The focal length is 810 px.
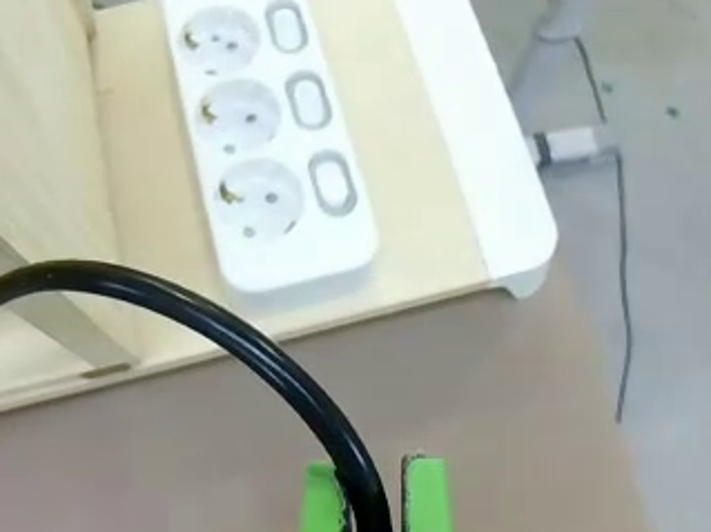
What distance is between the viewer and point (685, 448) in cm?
128.9

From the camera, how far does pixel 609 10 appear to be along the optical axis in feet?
5.094

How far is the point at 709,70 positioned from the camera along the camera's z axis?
152.9cm

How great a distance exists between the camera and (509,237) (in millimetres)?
386

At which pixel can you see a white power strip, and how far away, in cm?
(264, 152), 34.9 cm

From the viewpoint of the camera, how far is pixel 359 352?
41.7 centimetres

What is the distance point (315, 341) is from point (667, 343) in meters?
1.091

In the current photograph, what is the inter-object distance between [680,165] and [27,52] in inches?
55.70

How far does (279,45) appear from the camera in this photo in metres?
0.367

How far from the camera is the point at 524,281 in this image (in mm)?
400

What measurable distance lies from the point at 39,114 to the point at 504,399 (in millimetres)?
274

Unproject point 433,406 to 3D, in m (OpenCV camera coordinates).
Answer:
(0.040, 0.072, 0.411)

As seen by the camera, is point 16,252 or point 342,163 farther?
point 342,163

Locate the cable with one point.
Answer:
(121, 283)

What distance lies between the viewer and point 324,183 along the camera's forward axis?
347mm

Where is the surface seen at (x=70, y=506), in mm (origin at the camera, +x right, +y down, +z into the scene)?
(-146, 122, 383)

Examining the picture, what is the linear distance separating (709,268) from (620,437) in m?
1.108

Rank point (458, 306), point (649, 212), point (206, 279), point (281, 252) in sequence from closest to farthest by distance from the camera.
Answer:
1. point (281, 252)
2. point (206, 279)
3. point (458, 306)
4. point (649, 212)

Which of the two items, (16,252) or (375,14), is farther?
(375,14)
